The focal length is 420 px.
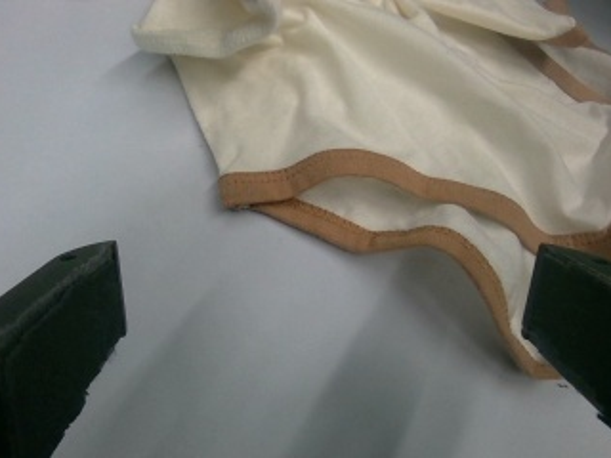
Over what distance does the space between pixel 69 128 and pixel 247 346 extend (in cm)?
9.9

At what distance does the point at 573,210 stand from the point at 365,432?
0.371 ft

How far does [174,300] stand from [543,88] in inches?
7.58

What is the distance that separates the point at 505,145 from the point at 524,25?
0.077 metres

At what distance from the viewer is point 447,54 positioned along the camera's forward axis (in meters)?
0.169

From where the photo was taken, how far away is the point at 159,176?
0.140m

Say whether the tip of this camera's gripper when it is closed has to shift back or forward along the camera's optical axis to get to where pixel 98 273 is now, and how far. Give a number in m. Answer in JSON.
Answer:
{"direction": "back", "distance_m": 0.043}

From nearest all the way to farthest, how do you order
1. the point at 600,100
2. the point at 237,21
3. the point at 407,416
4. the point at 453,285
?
the point at 407,416, the point at 453,285, the point at 237,21, the point at 600,100

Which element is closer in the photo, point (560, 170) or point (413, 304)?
point (413, 304)

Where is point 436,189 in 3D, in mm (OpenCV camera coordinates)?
(44, -13, 142)

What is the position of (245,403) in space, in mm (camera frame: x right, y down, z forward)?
(-16, 47, 111)

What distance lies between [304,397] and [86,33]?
16.5 centimetres

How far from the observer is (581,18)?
249 mm

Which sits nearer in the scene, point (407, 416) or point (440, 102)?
point (407, 416)

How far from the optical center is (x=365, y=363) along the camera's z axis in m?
0.123

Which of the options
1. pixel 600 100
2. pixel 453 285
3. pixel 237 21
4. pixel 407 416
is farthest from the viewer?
pixel 600 100

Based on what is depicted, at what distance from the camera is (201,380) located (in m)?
0.111

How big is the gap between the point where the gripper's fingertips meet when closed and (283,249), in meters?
0.025

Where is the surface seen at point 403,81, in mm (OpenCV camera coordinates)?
(41, -61, 173)

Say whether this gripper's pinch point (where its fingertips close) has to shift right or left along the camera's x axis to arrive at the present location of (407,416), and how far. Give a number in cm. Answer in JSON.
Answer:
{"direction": "right", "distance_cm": 2.4}

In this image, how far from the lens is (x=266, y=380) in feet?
0.377

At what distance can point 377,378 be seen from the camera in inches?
4.78

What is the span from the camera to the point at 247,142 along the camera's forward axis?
153 mm

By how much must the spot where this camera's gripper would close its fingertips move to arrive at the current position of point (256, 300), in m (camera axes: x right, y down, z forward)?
(-0.019, 0.014, 0.012)

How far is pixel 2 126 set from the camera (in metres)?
0.138

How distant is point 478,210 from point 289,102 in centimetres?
8.1

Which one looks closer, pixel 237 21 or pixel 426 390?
pixel 426 390
